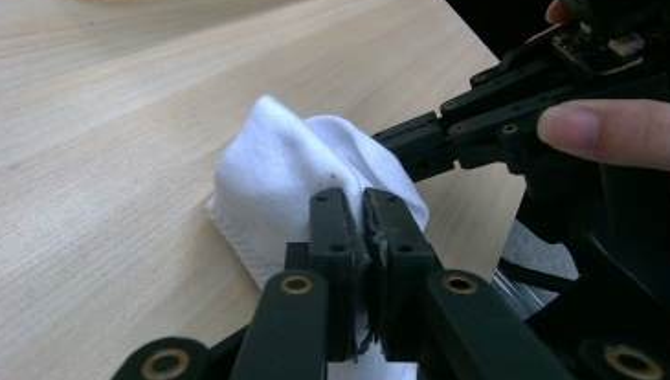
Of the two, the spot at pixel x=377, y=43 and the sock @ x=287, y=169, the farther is the spot at pixel x=377, y=43.
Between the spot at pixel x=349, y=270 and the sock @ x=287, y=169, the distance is 36 millimetres.
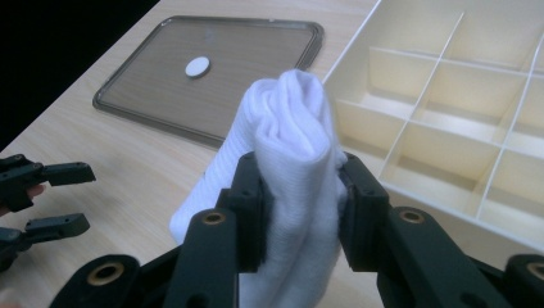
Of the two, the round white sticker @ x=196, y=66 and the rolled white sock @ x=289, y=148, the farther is the round white sticker.
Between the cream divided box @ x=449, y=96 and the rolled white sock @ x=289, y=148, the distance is 218 millimetres.
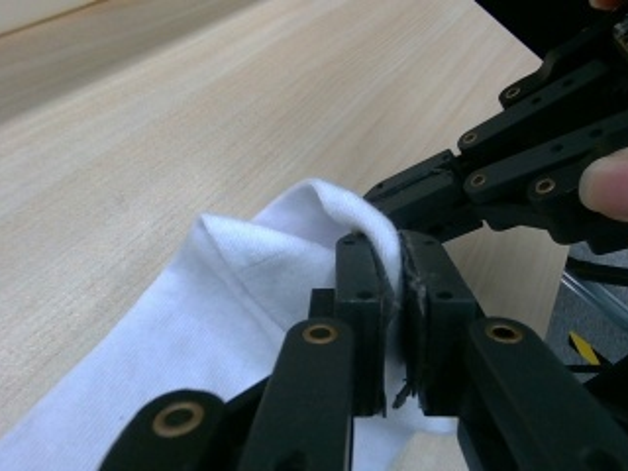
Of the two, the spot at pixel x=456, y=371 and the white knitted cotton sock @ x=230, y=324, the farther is the white knitted cotton sock @ x=230, y=324.
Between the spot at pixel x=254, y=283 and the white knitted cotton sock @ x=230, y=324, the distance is 13 millimetres.
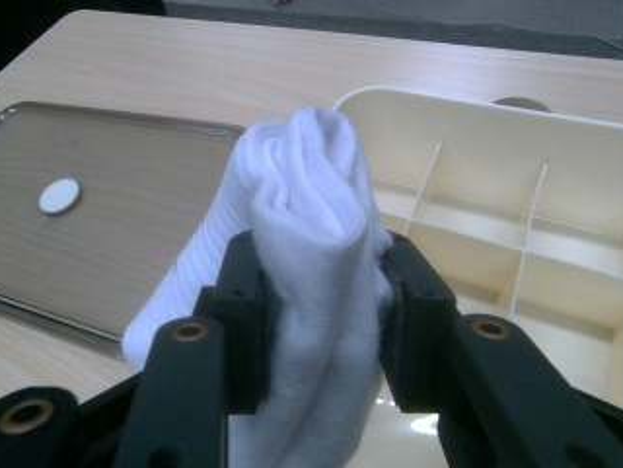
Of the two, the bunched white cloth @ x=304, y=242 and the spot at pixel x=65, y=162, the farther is the spot at pixel x=65, y=162.
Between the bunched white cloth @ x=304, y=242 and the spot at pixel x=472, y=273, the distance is 191 millimetres.
